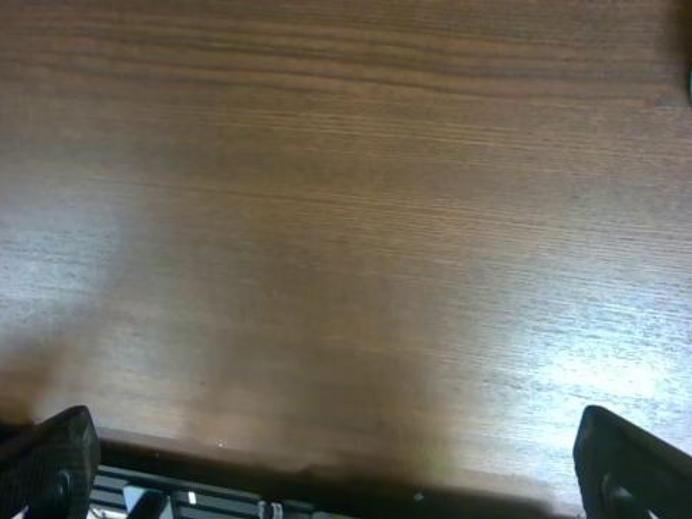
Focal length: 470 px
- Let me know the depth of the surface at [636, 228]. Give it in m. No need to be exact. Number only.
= 0.28
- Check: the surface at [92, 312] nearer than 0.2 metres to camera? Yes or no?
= no
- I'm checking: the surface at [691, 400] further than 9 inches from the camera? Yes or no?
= yes
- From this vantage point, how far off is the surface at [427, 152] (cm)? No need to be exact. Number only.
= 28
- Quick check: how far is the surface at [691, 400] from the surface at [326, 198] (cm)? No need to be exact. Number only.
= 28
